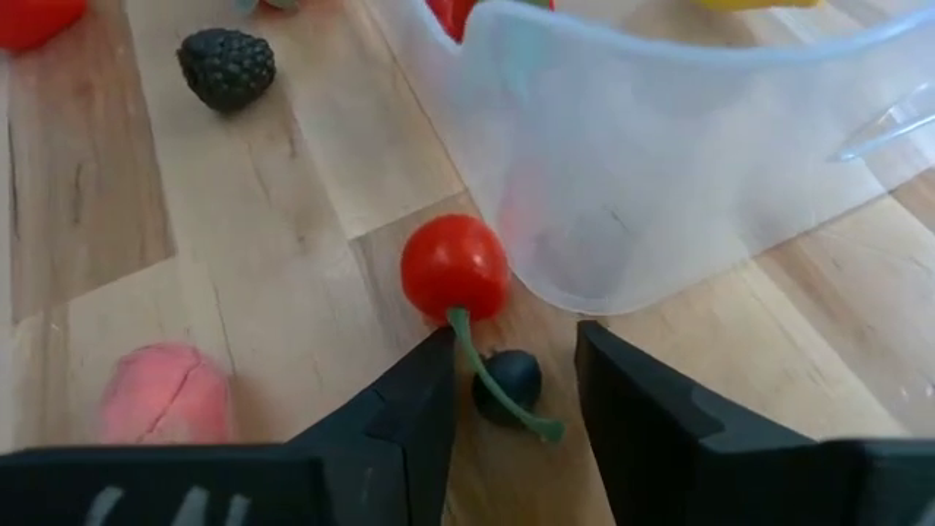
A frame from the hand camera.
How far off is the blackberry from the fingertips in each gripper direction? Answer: 8.4 cm to the left, then 6.2 cm up, then 5.5 cm forward
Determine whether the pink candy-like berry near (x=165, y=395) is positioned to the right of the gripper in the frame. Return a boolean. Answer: false
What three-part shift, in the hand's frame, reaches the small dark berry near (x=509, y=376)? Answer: 0.3 cm to the left, then 0.4 cm down, then 0.7 cm back
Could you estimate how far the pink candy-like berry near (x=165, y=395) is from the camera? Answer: 9.0 cm
